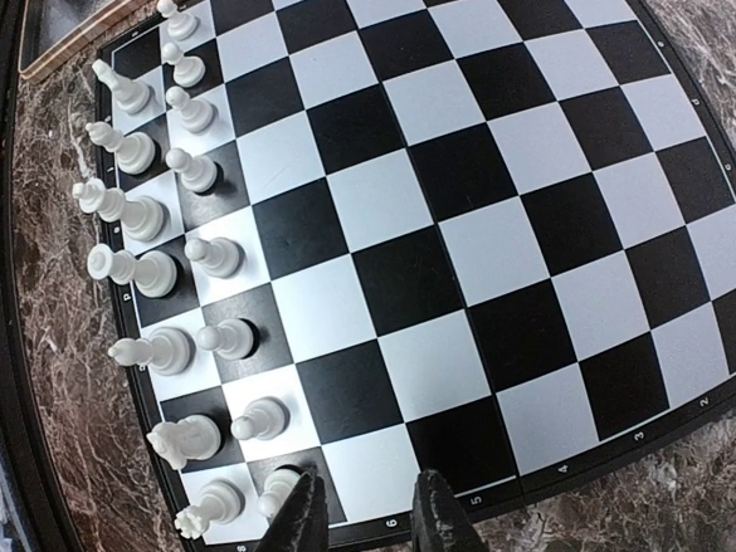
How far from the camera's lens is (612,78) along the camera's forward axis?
0.15m

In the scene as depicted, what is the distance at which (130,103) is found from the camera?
0.17m

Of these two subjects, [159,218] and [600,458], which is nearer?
[600,458]

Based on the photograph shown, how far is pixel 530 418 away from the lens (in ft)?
0.45

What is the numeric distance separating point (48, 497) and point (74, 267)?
0.14m

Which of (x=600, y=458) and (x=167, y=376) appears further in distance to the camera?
(x=167, y=376)

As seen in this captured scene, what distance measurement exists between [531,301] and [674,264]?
0.201 ft

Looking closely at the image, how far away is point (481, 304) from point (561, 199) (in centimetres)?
4.9

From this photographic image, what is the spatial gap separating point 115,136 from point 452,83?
0.457 ft

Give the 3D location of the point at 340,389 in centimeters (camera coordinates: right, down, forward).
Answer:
(-1.0, 4.0, 14.8)

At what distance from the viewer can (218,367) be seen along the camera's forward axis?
0.16 metres

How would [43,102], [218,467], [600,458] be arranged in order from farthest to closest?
1. [43,102]
2. [218,467]
3. [600,458]

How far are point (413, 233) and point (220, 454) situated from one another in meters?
0.11

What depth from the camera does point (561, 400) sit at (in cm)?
13.6

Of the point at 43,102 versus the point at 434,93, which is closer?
the point at 434,93

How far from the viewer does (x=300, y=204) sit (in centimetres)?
15.9

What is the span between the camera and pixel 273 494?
13.0 cm

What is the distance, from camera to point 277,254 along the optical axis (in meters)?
0.16

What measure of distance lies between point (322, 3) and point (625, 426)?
219 millimetres

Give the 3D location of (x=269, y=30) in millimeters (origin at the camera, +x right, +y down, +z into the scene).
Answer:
(-45, -113, 174)

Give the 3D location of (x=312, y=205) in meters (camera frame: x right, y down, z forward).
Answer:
(-0.021, -0.026, 0.158)

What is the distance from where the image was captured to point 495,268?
0.15 metres

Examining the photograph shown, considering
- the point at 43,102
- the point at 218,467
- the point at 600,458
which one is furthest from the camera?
the point at 43,102
